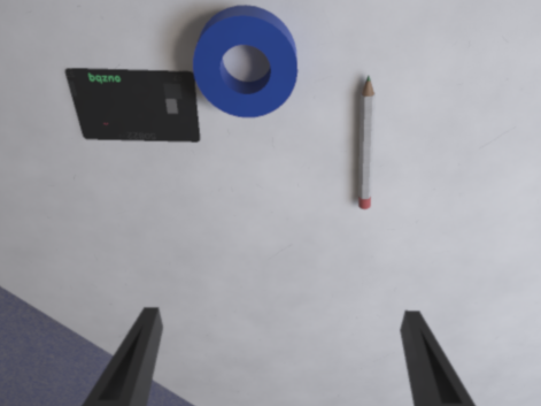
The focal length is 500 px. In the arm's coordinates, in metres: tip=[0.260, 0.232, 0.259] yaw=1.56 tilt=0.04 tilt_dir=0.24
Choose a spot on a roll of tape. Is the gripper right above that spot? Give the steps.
Roll of tape: at (252, 32)
Spot straight below the gripper: (282, 3)
Offset right in the image ≈ -0.018 m
Offset up in the image ≈ -0.011 m
Image right, in the arm's axes = (cos(yaw), sin(yaw)) = (cos(1.56), sin(1.56)) = (0.011, 1.000)
Image up, in the arm's axes = (-sin(yaw), cos(yaw)) = (-1.000, 0.011)
Move = offset right · image right + offset up · image up = -0.018 · (0.011, 1.000) + (-0.011) · (-1.000, 0.011) = (0.011, -0.018) m
New position = tip + move = (0.260, 0.232) + (0.011, -0.018) = (0.271, 0.214) m
Distance to move = √(0.011² + (-0.018)²) = 0.021 m
Lined up (within 0.02 m)? 0.021 ≥ 0.02, so no
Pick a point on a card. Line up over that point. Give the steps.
Card: at (134, 104)
Spot straight below the gripper: (282, 3)
Offset right in the image ≈ -0.102 m
Offset up in the image ≈ -0.068 m
Image right, in the arm's axes = (cos(yaw), sin(yaw)) = (cos(1.56), sin(1.56)) = (0.011, 1.000)
Image up, in the arm's axes = (-sin(yaw), cos(yaw)) = (-1.000, 0.011)
Move = offset right · image right + offset up · image up = -0.102 · (0.011, 1.000) + (-0.068) · (-1.000, 0.011) = (0.067, -0.103) m
New position = tip + move = (0.260, 0.232) + (0.067, -0.103) = (0.327, 0.129) m
Distance to move = √(0.067² + (-0.103)²) = 0.123 m
Already lined up (within 0.02 m)? 0.123 ≥ 0.02, so no
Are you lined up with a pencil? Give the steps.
Pencil: at (366, 144)
Spot straight below the gripper: (282, 3)
Offset right in the image ≈ 0.063 m
Offset up in the image ≈ -0.092 m
Image right, in the arm's axes = (cos(yaw), sin(yaw)) = (cos(1.56), sin(1.56)) = (0.011, 1.000)
Image up, in the arm's axes = (-sin(yaw), cos(yaw)) = (-1.000, 0.011)
Move = offset right · image right + offset up · image up = 0.063 · (0.011, 1.000) + (-0.092) · (-1.000, 0.011) = (0.093, 0.062) m
New position = tip + move = (0.260, 0.232) + (0.093, 0.062) = (0.353, 0.294) m
Distance to move = √(0.093² + 0.062²) = 0.112 m
Lined up (within 0.02 m)? 0.112 ≥ 0.02, so no
